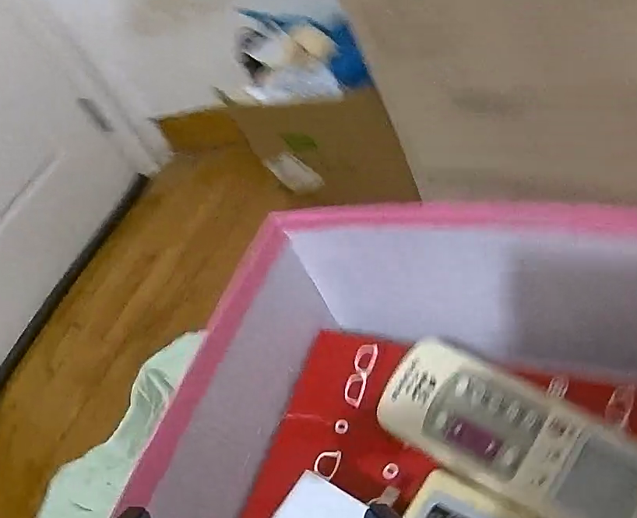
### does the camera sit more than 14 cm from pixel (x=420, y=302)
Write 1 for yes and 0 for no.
1

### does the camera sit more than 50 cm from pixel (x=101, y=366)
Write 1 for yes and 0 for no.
1

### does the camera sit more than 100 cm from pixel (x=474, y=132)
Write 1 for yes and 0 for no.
0

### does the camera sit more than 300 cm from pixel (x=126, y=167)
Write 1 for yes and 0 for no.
0

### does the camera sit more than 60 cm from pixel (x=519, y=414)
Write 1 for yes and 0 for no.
0

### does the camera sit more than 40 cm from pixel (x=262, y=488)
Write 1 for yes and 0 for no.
0

